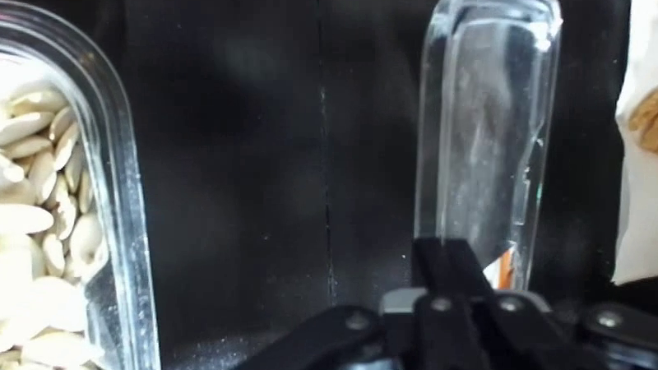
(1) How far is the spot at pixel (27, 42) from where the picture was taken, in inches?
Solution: ~6.4 inches
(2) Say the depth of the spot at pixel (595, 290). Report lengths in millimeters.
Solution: ~311 millimeters
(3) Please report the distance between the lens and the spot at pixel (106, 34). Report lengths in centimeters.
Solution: ~21.7 centimeters
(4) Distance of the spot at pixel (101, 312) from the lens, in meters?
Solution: ~0.189 meters
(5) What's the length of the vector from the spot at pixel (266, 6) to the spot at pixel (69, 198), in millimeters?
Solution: ~100 millimeters
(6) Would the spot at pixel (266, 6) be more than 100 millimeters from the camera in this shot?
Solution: yes
